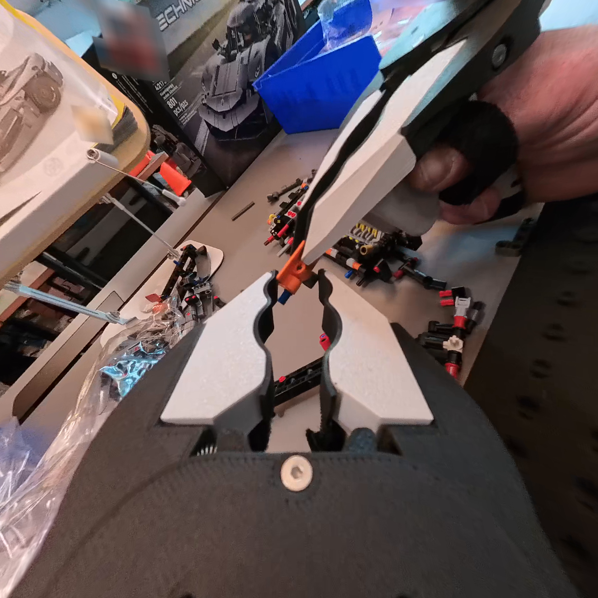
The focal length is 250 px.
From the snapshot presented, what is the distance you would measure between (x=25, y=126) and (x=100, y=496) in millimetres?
382

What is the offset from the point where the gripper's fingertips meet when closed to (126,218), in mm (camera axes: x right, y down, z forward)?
(-797, -357, 1010)

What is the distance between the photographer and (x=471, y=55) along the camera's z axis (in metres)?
0.086

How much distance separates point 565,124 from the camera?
0.358 feet

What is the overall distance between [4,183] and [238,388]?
349 mm

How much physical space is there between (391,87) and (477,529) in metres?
0.179

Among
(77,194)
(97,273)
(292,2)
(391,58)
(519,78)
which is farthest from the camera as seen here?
(97,273)

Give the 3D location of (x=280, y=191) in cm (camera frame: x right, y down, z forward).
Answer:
(-2.9, -17.0, 39.8)

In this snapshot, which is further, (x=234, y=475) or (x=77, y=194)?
(x=77, y=194)

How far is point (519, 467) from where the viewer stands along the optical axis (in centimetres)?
10.9

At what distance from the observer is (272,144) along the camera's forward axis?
548mm

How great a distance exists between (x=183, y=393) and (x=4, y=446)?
343 millimetres

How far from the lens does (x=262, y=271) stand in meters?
0.314

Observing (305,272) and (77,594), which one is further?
(305,272)

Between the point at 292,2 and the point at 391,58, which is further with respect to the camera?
the point at 292,2

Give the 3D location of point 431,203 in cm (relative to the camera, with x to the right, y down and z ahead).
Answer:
(6.8, -4.9, 13.0)

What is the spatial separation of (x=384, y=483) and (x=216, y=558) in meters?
0.031

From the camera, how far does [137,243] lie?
121.7 centimetres

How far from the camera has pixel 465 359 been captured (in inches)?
6.24

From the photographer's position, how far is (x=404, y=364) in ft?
0.253

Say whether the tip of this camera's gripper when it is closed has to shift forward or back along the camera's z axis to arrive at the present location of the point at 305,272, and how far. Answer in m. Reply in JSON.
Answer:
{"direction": "back", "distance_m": 0.023}

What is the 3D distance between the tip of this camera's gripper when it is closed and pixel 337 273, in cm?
10.7

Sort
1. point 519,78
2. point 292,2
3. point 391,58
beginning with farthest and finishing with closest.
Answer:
point 292,2 > point 391,58 > point 519,78

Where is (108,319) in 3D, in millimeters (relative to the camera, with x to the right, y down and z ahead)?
(-292, 31, 385)

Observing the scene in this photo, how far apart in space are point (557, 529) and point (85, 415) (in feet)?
1.160

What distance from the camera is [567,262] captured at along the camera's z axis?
0.144m

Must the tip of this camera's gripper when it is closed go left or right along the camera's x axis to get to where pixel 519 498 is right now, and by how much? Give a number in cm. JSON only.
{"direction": "right", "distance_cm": 4.3}
